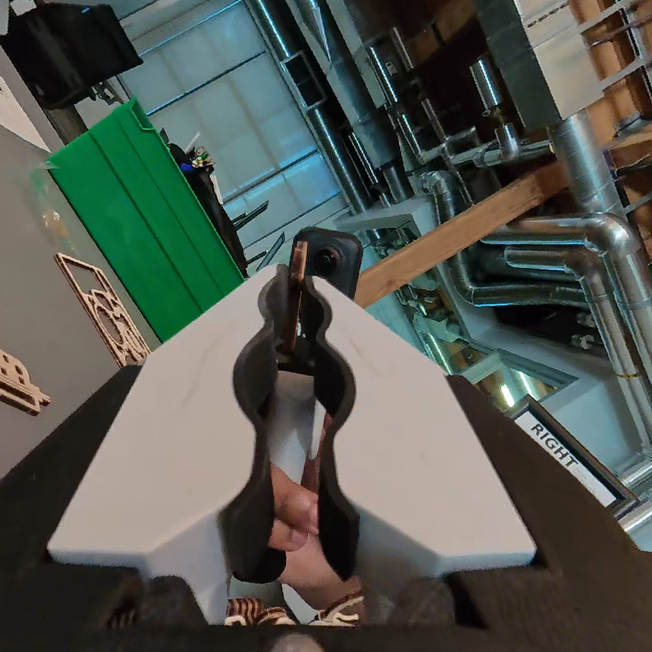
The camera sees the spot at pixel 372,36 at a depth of 453.7 centimetres.
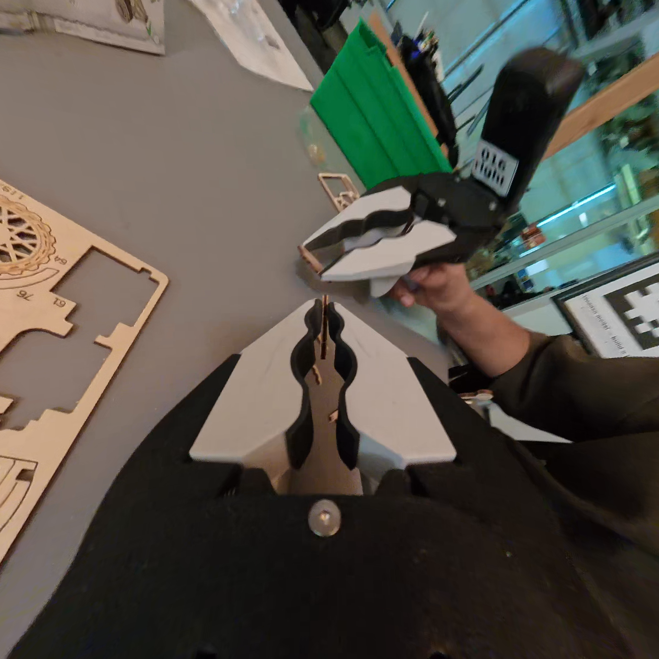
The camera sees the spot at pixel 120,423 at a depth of 10.4 centimetres.
